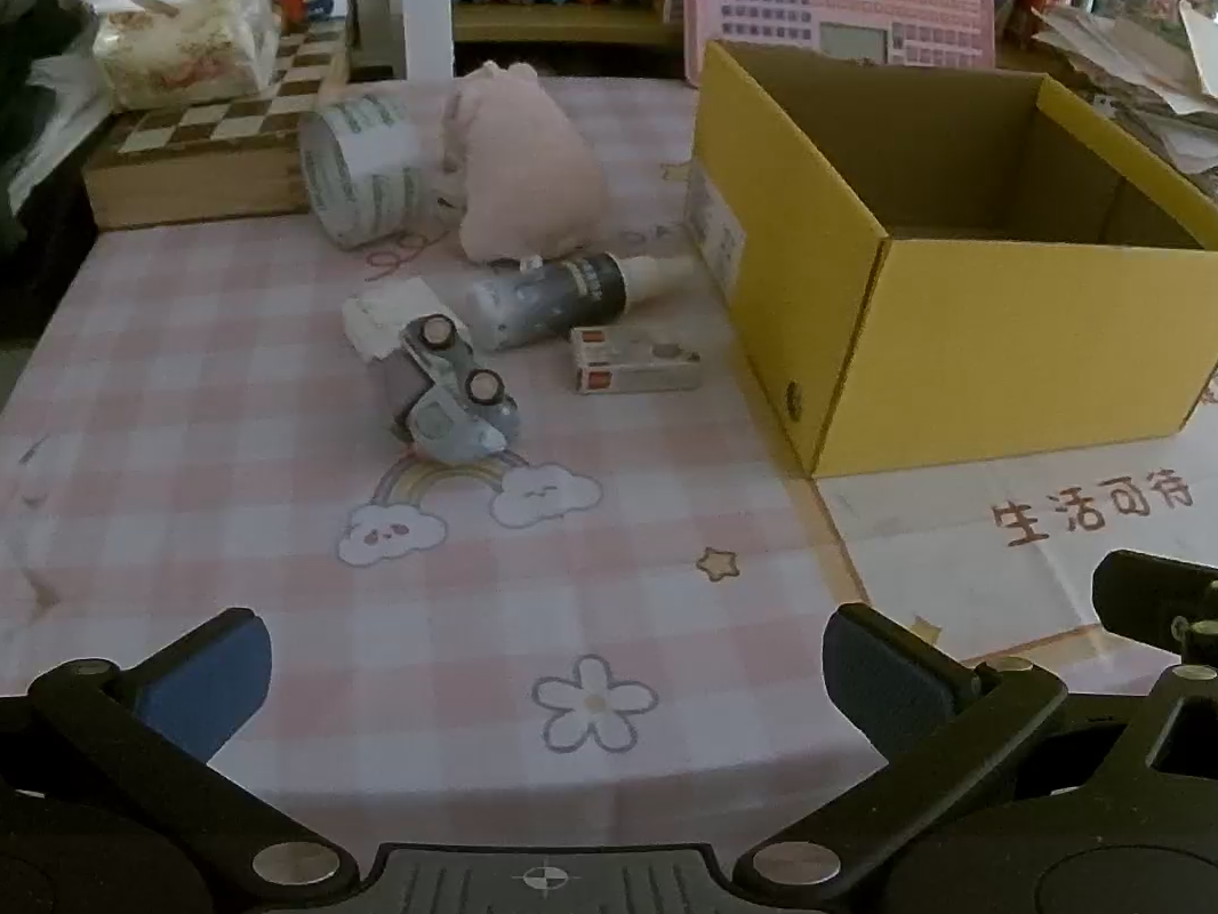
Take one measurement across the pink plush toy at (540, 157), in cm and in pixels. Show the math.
True size ≈ 7.3 cm
Edges: (456, 167), (593, 151)
Apparent size = √((593 − 456)² + (167 − 151)²) = 138 px
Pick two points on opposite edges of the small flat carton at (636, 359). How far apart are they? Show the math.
True size ≈ 5.8 cm
Edges: (573, 359), (699, 359)
Apparent size = 699 − 573 = 126 px
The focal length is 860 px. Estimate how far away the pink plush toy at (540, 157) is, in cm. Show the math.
Distance = focal length × true size ÷ apparent size = 860 × 7.3 ÷ 138 = 45.5 cm
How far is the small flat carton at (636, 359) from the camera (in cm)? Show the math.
Distance = focal length × true size ÷ apparent size = 860 × 5.8 ÷ 126 = 39.6 cm
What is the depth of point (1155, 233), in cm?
37.6
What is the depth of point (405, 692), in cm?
27.1
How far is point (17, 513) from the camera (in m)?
0.32
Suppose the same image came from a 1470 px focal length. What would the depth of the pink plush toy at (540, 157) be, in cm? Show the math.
Distance = focal length × true size ÷ apparent size = 1470 × 7.3 ÷ 138 = 77.8 cm
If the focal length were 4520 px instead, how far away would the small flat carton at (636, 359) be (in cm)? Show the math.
Distance = focal length × true size ÷ apparent size = 4520 × 5.8 ÷ 126 = 208.1 cm
